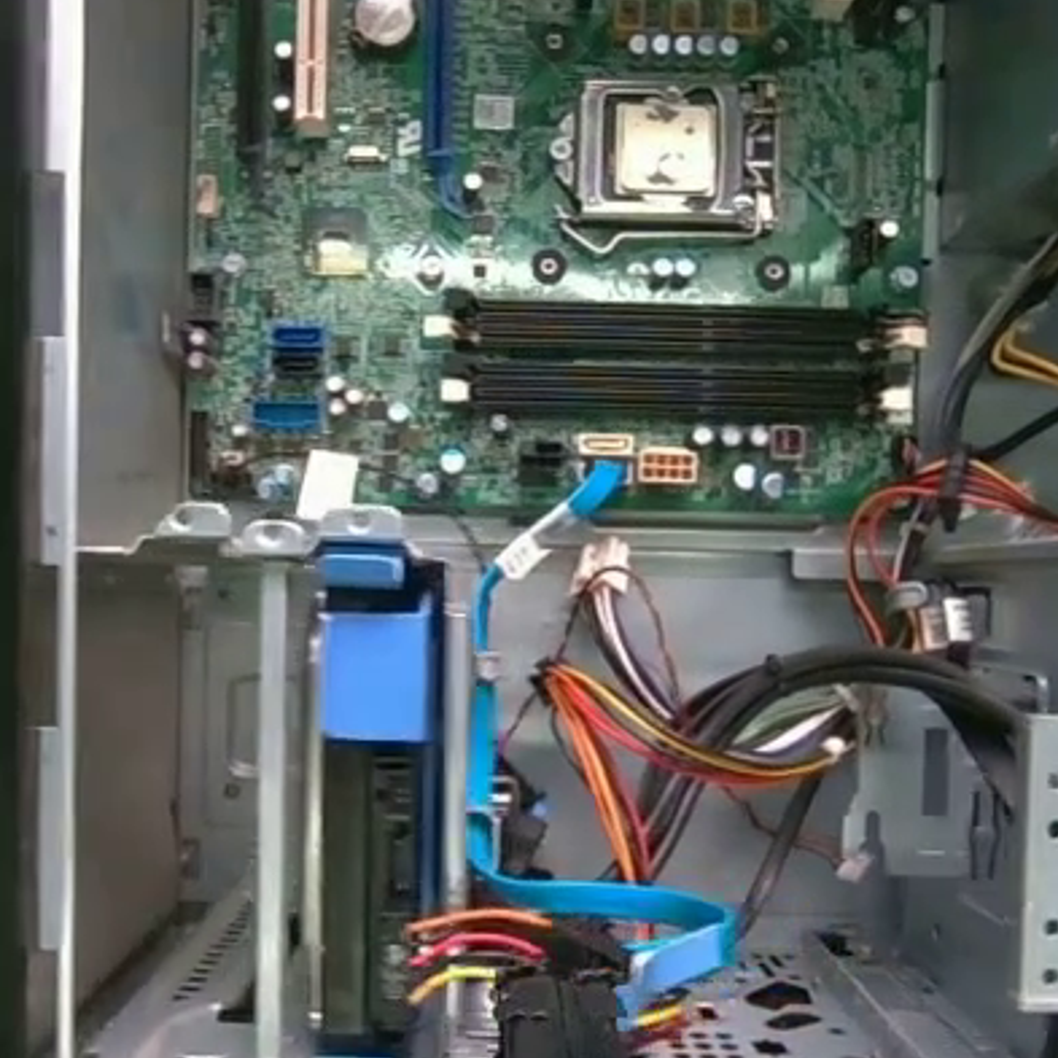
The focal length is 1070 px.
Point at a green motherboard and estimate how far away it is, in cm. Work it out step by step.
Position in the image: (545, 211)
Endpoints: (194, 224), (921, 240)
Size in pixels = √((921 − 194)² + (240 − 224)²) = 727 px
Physical size ≈ 24.8 cm
Depth = focal length × physical size / size in pixels = 1070 × 24.8 / 727 = 36.5 cm
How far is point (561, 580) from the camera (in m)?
0.374
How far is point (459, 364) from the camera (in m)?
0.343
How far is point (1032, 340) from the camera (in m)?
0.371
